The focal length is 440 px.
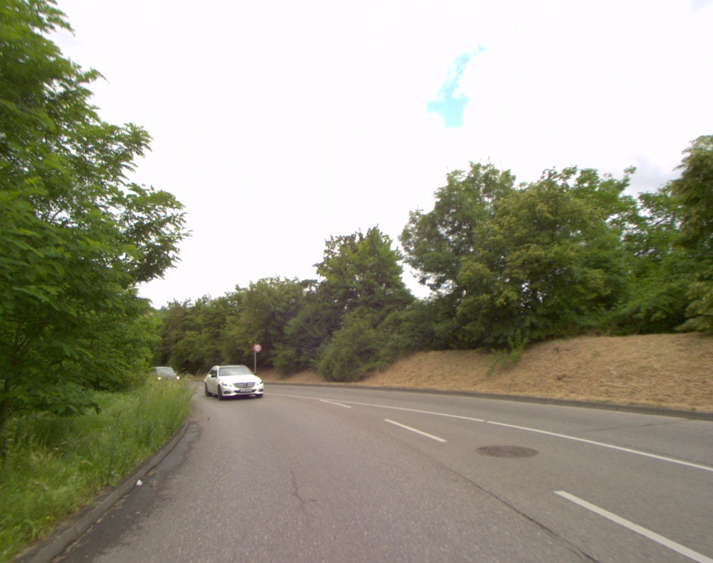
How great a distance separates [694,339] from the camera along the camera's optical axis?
13399 mm

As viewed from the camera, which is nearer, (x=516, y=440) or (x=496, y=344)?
(x=516, y=440)

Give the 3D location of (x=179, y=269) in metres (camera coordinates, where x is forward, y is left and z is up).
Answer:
(7.19, 2.95, 0.19)

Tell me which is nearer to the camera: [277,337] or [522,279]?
[522,279]

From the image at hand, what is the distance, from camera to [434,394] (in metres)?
16.3

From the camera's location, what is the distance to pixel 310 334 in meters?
28.8

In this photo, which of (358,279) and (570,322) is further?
(358,279)

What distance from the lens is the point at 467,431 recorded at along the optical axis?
893cm

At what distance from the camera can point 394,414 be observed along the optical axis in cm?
1160

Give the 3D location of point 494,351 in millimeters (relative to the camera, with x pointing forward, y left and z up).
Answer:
(17366, -5223, -2775)

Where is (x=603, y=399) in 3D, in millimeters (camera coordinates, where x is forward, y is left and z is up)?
(12517, -6806, -3314)

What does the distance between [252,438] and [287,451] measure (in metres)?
1.67

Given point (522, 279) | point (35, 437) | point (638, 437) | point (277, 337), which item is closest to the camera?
point (35, 437)

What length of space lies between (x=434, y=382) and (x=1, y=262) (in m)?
17.6

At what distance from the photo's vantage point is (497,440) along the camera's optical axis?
26.1 feet

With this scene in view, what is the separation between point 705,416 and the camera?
913cm

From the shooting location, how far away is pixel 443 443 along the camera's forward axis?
7850 mm

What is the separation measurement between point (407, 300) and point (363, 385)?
867cm

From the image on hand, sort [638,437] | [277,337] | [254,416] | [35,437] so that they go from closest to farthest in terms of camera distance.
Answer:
[35,437] → [638,437] → [254,416] → [277,337]

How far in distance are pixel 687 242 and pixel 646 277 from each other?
327 cm

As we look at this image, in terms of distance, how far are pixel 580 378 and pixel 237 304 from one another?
129ft

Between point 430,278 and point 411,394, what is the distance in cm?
928

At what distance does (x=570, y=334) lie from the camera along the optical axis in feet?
59.0
